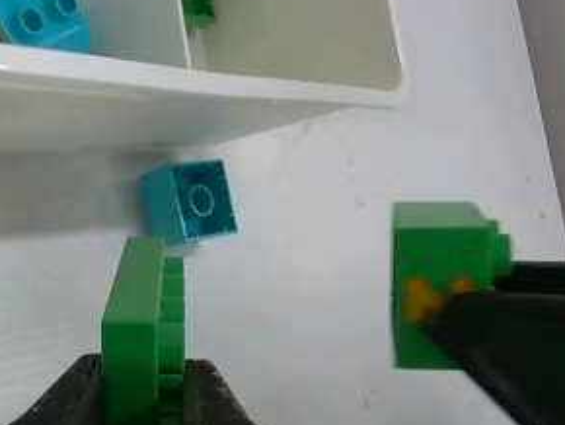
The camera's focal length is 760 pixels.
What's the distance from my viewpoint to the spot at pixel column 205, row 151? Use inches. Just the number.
13.7
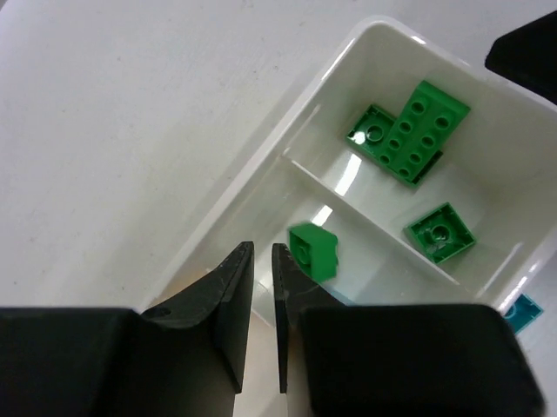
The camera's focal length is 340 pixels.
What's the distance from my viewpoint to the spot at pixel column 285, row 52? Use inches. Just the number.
11.4
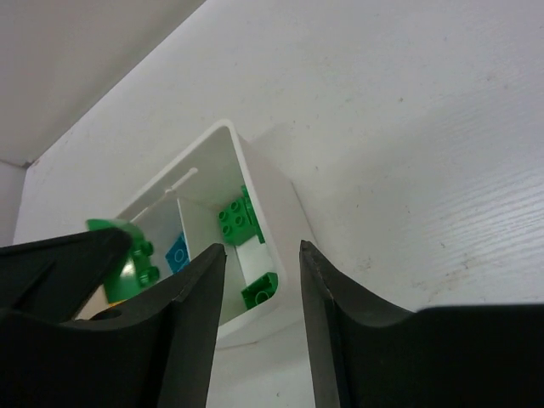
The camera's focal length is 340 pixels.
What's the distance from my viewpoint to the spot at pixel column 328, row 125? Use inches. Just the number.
11.9
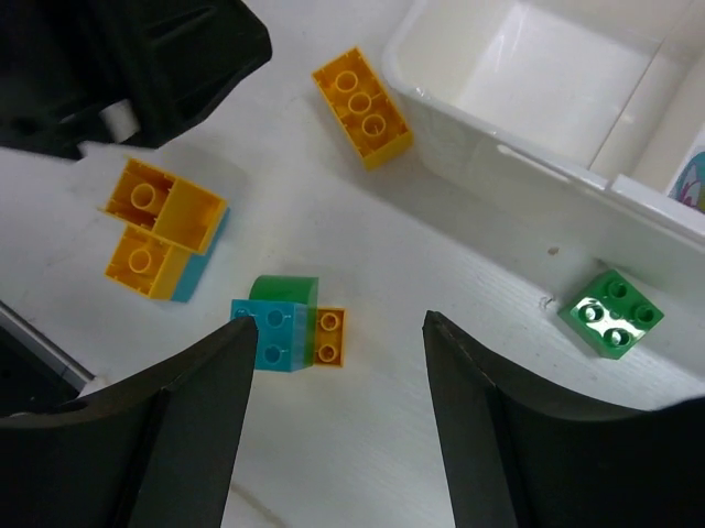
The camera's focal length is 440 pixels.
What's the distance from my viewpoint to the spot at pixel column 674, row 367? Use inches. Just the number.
8.5
